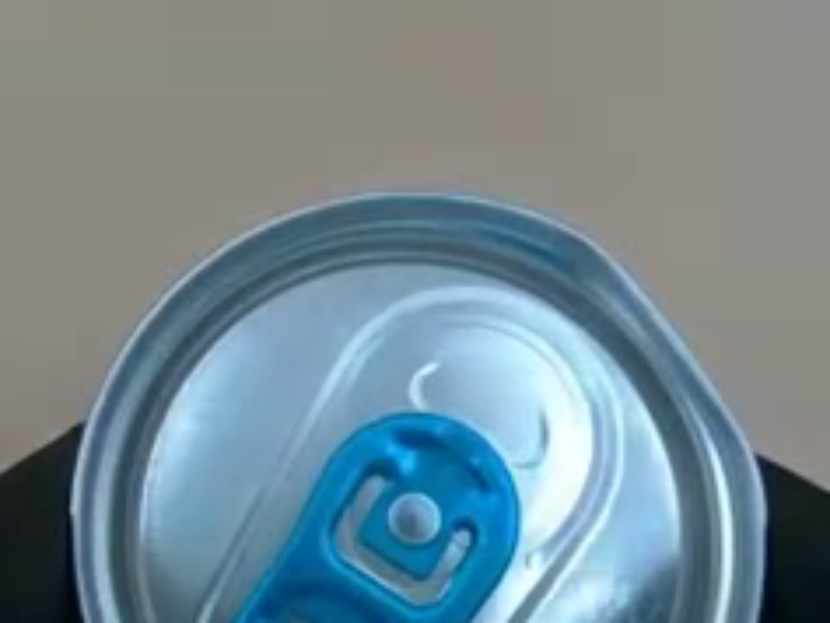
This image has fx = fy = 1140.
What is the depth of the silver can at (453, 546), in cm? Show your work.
Physical span ≈ 4.9 cm
Endpoints: (75, 546), (761, 546)
Span in pixels = 761 - 75 = 686 px
Distance = focal length × physical span / span in pixels = 1140 × 4.9 / 686 = 8.1 cm
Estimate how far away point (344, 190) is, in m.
0.248
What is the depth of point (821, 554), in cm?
7.8
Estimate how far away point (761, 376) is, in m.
0.251
